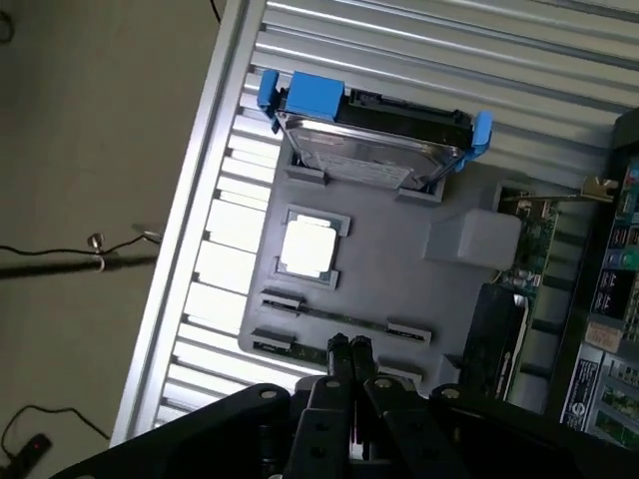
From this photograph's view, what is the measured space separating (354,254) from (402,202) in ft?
0.198

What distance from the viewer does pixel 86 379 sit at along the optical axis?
128.1 cm

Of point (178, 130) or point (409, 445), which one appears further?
point (178, 130)

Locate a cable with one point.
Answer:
[66, 250]

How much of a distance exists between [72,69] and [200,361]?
135.2 cm

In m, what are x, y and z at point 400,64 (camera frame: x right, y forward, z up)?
(0.073, 0.350, 0.161)

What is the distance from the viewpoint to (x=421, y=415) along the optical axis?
90mm

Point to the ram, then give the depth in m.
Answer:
(339, 317), 0.336 m

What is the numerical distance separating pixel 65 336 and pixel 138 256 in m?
0.865

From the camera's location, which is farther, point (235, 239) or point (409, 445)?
point (235, 239)

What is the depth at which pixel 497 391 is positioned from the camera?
26.1 cm

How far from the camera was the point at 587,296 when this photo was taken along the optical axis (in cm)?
31.8

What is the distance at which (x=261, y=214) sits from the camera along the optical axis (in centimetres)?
35.5

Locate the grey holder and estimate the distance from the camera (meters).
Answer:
[399,289], 0.335 meters

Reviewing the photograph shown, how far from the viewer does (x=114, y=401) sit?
1.269 metres

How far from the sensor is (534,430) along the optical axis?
0.086 m

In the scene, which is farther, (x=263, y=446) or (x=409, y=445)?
(x=263, y=446)

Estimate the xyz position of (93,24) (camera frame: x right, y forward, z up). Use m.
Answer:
(-0.744, 1.283, 0.726)

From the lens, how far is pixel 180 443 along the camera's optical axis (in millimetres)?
80

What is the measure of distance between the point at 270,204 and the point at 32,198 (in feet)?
4.315
